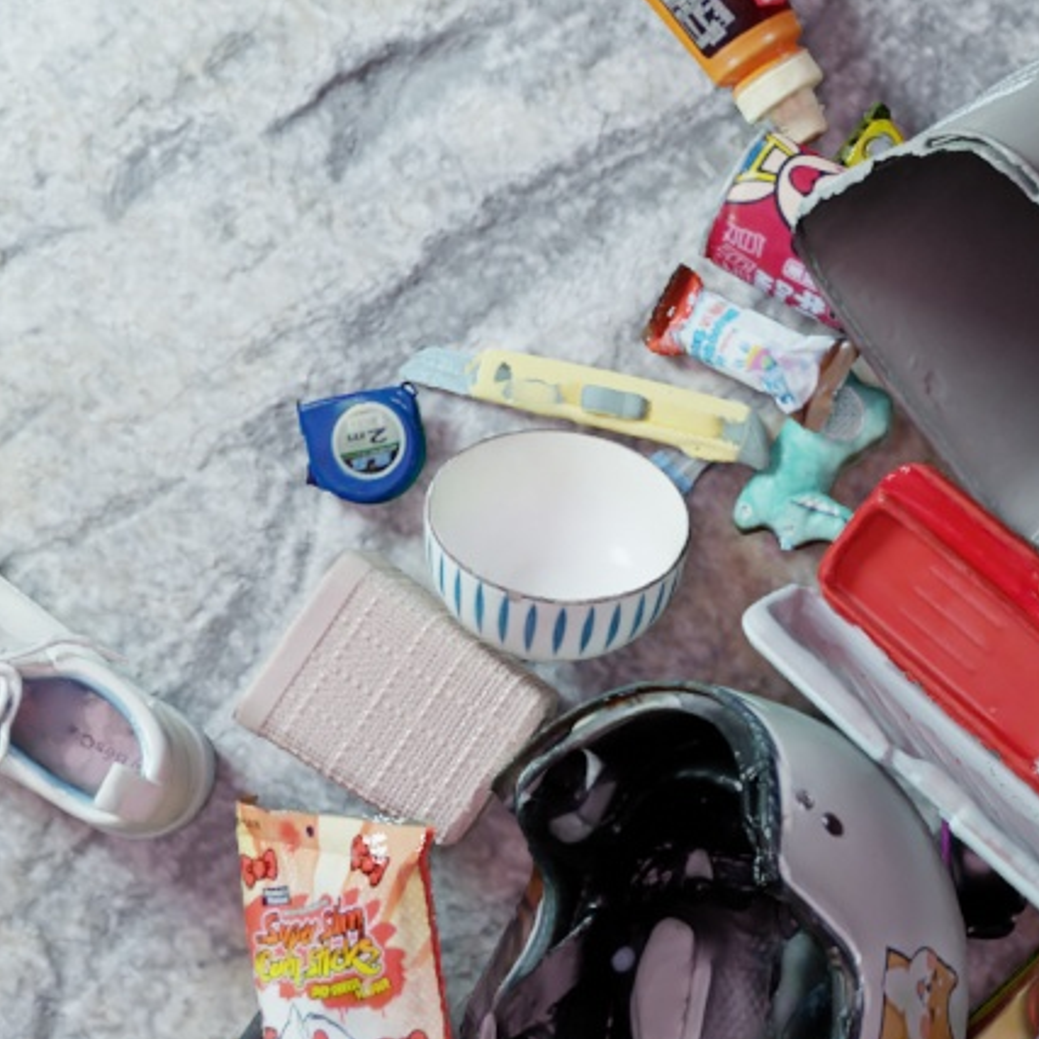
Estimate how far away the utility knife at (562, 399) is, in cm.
102.2
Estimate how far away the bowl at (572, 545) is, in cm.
98.5
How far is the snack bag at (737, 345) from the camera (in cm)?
100.8
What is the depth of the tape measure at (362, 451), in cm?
102.8
